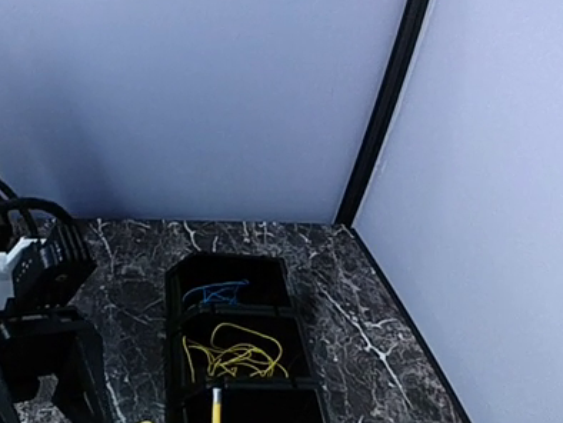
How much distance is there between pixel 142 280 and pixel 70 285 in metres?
0.50

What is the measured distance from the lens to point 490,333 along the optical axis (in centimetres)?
68.7

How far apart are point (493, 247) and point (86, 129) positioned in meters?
0.70

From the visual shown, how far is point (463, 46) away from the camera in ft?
2.50

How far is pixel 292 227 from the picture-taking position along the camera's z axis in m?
0.99

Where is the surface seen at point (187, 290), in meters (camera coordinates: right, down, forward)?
(-0.141, 0.119, 0.722)

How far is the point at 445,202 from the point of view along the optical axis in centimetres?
81.1

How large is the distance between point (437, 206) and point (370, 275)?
192mm

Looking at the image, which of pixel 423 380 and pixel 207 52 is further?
pixel 207 52

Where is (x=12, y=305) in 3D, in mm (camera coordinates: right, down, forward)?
(-164, 56, 264)

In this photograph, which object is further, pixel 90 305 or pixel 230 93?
pixel 230 93

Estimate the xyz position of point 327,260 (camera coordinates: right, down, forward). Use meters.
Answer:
(0.089, 0.092, 0.926)

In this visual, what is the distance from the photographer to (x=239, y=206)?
1005mm

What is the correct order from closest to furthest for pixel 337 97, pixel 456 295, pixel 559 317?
pixel 559 317 → pixel 456 295 → pixel 337 97

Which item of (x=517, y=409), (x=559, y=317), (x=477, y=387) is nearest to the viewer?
(x=559, y=317)

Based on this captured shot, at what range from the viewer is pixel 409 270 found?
89.2cm

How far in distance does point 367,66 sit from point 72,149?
0.57 meters

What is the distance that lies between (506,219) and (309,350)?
0.35 m

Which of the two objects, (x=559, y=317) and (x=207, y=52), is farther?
(x=207, y=52)

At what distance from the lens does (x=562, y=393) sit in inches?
21.63

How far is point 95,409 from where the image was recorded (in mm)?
267

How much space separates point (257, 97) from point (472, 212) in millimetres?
422

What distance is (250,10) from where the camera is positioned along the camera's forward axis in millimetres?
781
